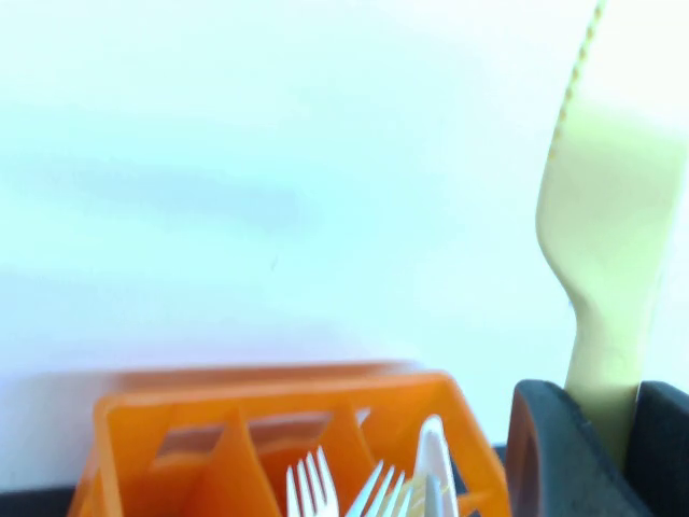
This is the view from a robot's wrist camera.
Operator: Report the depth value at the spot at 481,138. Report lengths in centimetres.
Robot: 34.3 cm
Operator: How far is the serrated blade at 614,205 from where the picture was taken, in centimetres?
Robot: 10.7 cm
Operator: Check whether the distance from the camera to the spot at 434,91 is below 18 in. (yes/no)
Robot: yes
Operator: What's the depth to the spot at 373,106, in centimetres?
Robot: 31.5 cm
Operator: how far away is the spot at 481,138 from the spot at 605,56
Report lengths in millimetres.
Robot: 245 mm
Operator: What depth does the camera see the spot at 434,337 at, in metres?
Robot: 0.440 m
